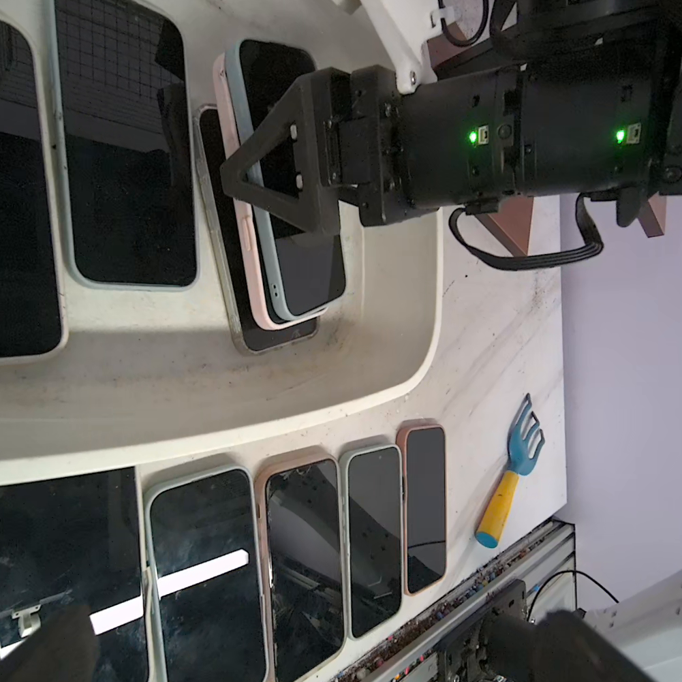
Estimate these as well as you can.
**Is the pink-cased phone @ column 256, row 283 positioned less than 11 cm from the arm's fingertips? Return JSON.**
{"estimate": false}

